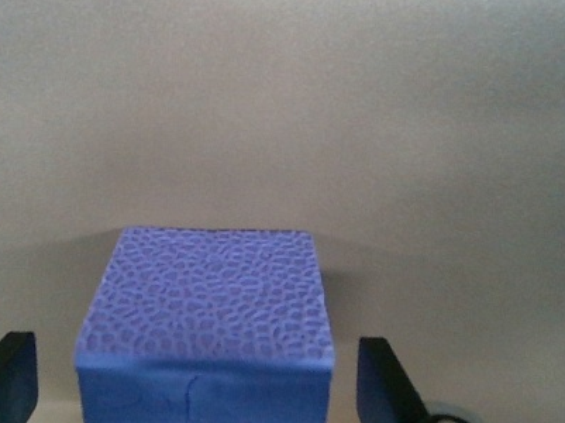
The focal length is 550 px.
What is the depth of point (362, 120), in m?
0.158
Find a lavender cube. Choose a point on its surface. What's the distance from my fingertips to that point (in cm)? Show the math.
Where the fingertips would meet: pixel (198, 365), depth ≈ 16.4 cm
Lavender cube: pixel (205, 353), depth ≈ 11.8 cm
Ahead = object depth − fingertip depth = 11.8 − 16.4 = -4.6 cm
Right of the fingertips ≈ 0.4 cm
Down from the fingertips ≈ -2.0 cm
Straight-line distance = √(ahead² + right² + down²) = √((-4.6)² + 0.4² + (-2.0)²) = 5.0 cm
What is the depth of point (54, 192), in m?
0.169
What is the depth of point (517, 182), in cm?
16.3
